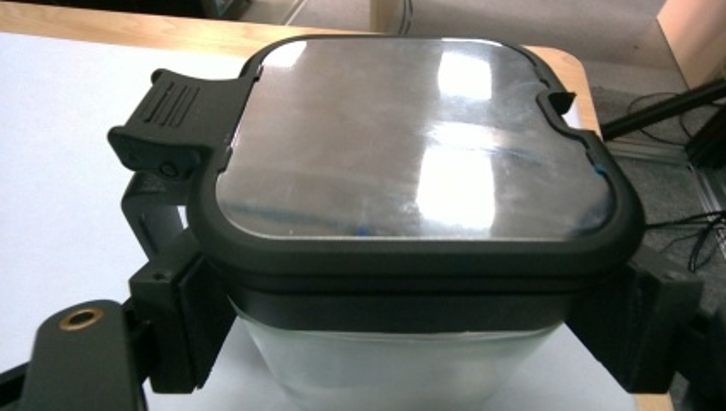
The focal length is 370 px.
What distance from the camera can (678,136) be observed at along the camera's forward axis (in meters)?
1.24

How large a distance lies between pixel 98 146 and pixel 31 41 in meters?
0.15

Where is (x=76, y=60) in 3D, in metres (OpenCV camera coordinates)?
(-0.202, -0.102, 0.261)

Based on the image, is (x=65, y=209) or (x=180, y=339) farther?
(x=65, y=209)

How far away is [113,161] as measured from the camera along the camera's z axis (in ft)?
0.65

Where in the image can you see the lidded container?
(411,213)

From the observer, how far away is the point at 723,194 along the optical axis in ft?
3.49

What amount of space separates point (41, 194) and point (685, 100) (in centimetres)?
137.2

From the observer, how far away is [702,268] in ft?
3.12

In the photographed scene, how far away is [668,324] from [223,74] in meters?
0.26

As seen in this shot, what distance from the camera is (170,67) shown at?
0.831 feet

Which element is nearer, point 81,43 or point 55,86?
point 55,86

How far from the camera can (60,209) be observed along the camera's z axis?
0.586 ft

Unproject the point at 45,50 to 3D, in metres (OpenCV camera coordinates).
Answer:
(-0.231, -0.113, 0.270)

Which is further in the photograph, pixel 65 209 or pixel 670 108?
pixel 670 108

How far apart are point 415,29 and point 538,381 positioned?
1.57 meters

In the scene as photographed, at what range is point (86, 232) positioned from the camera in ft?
0.56

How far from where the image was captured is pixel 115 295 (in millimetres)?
150
